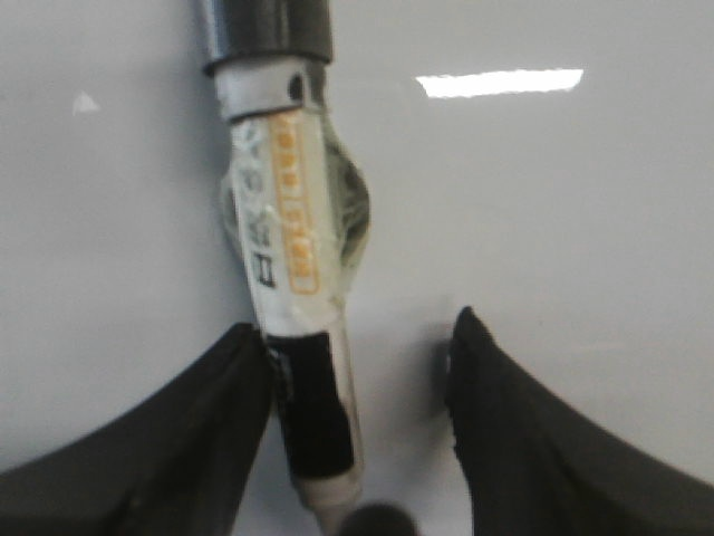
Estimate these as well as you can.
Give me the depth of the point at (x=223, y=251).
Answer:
About 12.4 cm.
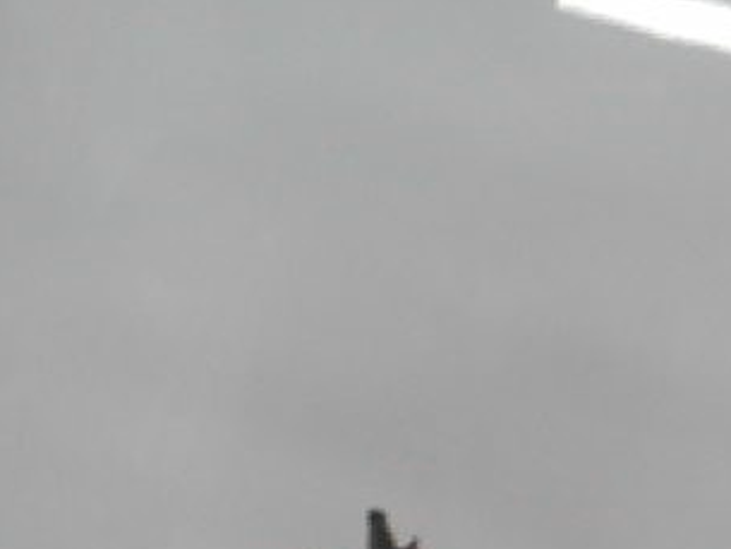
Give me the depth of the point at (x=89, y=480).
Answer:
About 45.7 cm.
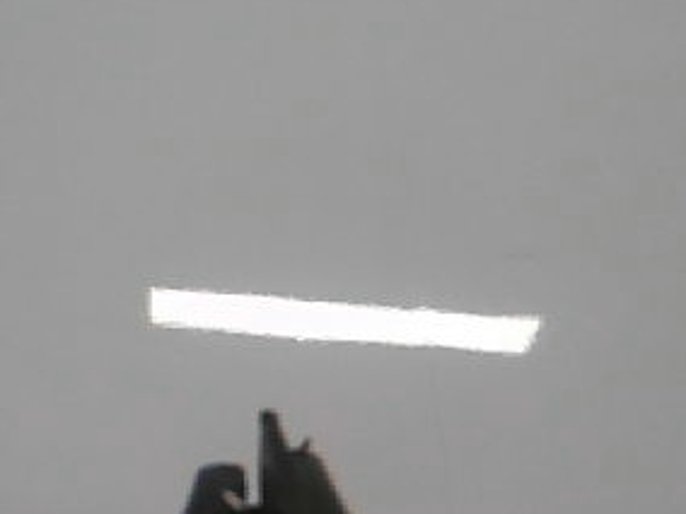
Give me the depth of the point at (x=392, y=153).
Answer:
About 38.7 cm.
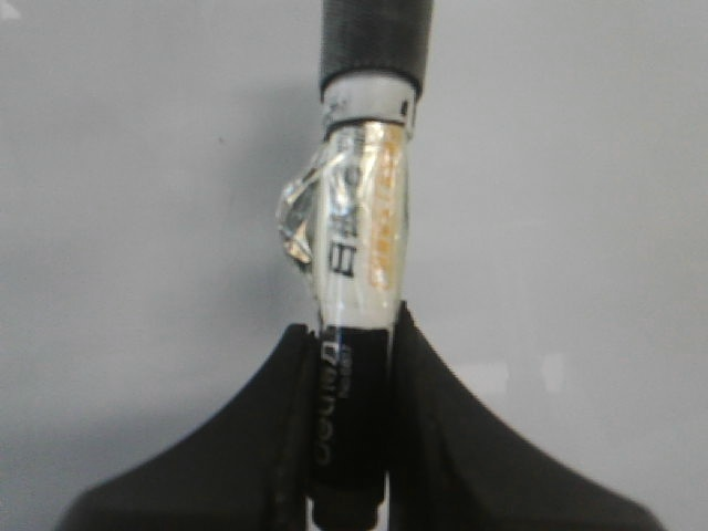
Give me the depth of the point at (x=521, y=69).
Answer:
About 17.1 cm.
